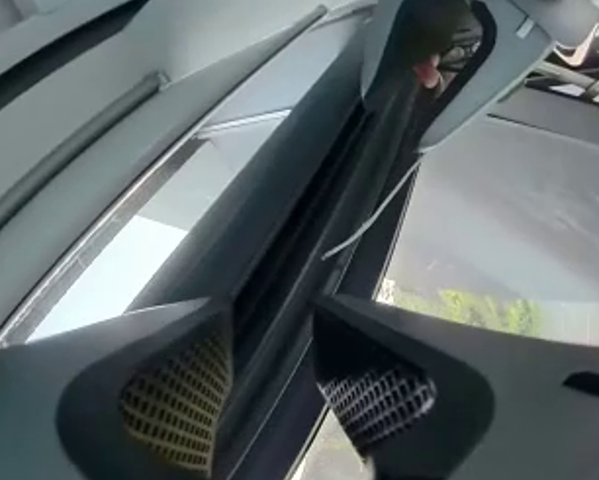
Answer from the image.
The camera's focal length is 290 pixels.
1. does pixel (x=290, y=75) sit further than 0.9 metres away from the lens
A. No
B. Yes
A. No
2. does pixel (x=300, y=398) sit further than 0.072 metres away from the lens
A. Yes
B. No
A. Yes
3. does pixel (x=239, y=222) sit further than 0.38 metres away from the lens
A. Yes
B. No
B. No
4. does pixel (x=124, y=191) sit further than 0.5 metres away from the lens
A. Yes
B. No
B. No
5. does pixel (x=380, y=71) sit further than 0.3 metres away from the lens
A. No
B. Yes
A. No
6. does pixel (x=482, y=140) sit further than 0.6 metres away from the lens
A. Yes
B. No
B. No
